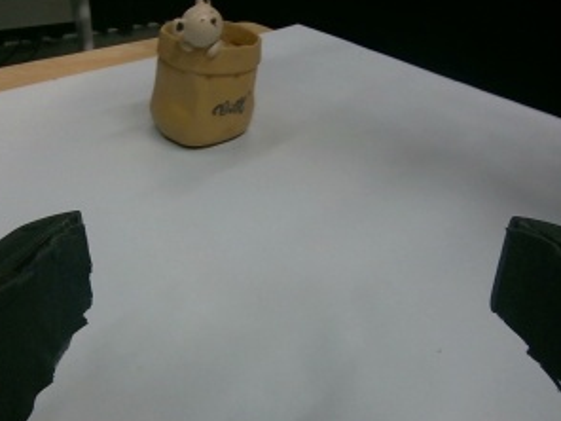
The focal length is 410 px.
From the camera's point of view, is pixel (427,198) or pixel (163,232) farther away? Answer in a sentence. Between pixel (163,232) and pixel (427,198), the one lying at greater depth is pixel (427,198).
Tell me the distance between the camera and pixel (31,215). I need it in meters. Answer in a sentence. The range from the camera to pixel (31,215) is 0.234 m.
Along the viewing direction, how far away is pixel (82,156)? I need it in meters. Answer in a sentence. Pixel (82,156) has a depth from the camera of 0.288 m.
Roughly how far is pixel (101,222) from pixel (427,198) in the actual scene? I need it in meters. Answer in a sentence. The distance from pixel (101,222) to pixel (427,198) is 0.237 m.
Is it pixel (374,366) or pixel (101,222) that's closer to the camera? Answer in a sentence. Comparing how far pixel (374,366) and pixel (101,222) are from the camera, the nearer is pixel (374,366).
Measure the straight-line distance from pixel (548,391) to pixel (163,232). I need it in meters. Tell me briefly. Straight-line distance, pixel (548,391) to pixel (163,232): 0.218 m.
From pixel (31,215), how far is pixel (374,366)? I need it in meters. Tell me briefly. Straight-line distance, pixel (31,215) to pixel (374,366): 0.209 m.
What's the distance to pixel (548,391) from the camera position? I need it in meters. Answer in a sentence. In this image, the depth of pixel (548,391) is roughly 0.210 m.
